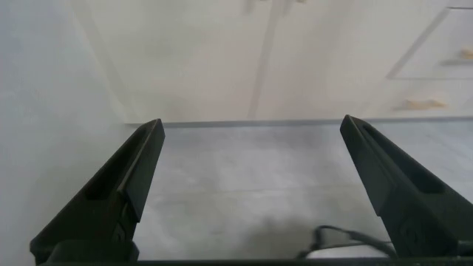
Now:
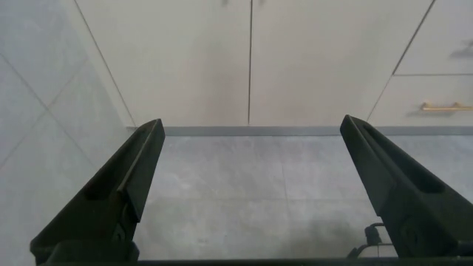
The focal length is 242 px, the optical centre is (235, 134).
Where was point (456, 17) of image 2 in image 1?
[453, 33]
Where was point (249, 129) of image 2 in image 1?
[246, 120]
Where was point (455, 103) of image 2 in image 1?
[432, 101]
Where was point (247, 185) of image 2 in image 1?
[249, 176]
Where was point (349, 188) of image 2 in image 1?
[338, 176]
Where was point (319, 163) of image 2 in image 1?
[312, 152]
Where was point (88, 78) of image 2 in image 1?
[88, 81]
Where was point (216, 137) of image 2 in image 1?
[214, 128]
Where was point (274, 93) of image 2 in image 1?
[279, 92]
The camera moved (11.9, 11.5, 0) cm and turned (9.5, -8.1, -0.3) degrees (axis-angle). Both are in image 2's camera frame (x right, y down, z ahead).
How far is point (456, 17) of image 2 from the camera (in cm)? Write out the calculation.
In image 1: (453, 33)
Lens distortion: small
With the camera's turn undone = (453, 33) rotated by (-9.5, 8.1, 0.3) degrees = (509, 67)
Disparity in x = 509 - 456 = 53 px
Pixels from centre = 509 - 235 = 274 px
Depth = (focal length * move right - pixels from centre * move ahead) / disparity = (242 * 11.9 - 274 * 0) / 53 = (2879.8 - 0) / 53 = 2879.8 / 53 = 54.3 cm
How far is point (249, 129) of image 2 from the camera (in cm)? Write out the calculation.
In image 1: (246, 120)
Lens distortion: small
With the camera's turn undone = (246, 120) rotated by (-9.5, 8.1, 0.3) degrees = (281, 161)
Disparity in x = 281 - 249 = 32 px
Pixels from centre = 281 - 235 = 46 px
Depth = (focal length * move right - pixels from centre * move ahead) / disparity = (242 * 11.9 - 46 * 0) / 32 = (2879.8 - 0) / 32 = 2879.8 / 32 = 90.0 cm
